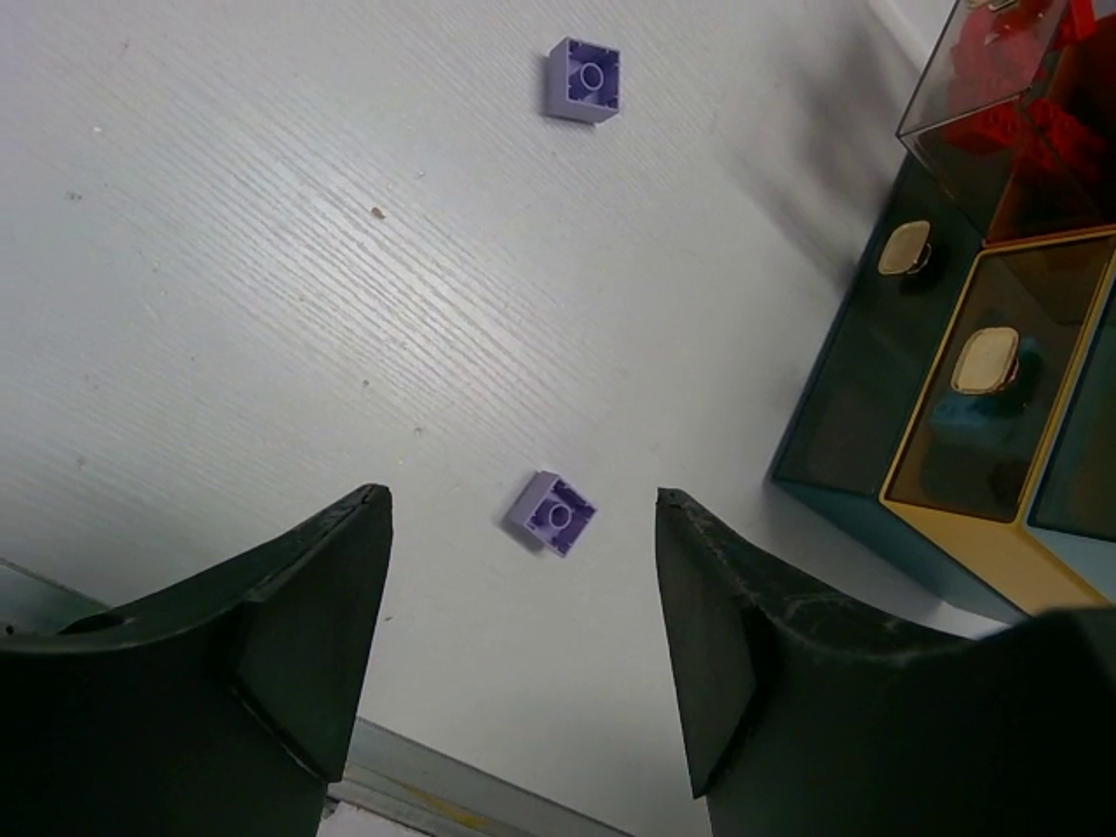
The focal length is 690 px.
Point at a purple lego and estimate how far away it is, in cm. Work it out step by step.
Position in the image: (583, 70)
Endpoints: (548, 79), (619, 83)
Span in the image = sqrt((619 - 548)**2 + (83 - 79)**2) = 71 px
Actual span ~ 3.7 cm
Distance from the camera = focal length * actual span / span in the image = 690 * 3.7 / 71 = 36.0 cm
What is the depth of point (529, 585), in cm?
37.1
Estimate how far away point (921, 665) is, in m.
0.044
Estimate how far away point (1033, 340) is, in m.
0.343
